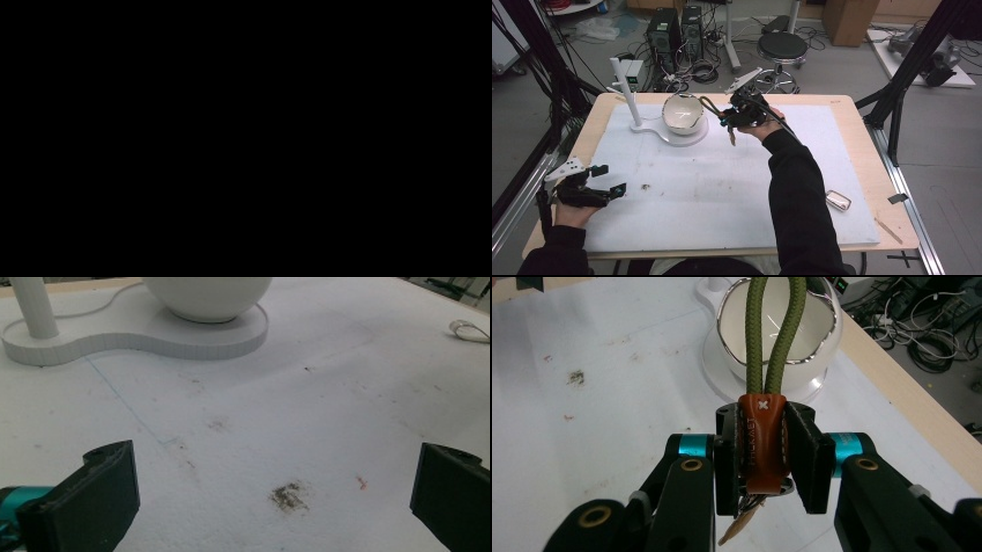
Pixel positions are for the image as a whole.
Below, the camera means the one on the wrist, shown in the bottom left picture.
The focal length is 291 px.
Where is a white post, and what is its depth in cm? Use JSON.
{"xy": [32, 308], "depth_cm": 21.8}
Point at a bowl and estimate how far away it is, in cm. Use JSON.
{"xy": [207, 297], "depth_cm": 25.5}
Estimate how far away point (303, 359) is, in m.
0.305
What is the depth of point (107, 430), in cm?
19.5
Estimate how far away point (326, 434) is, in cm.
22.8
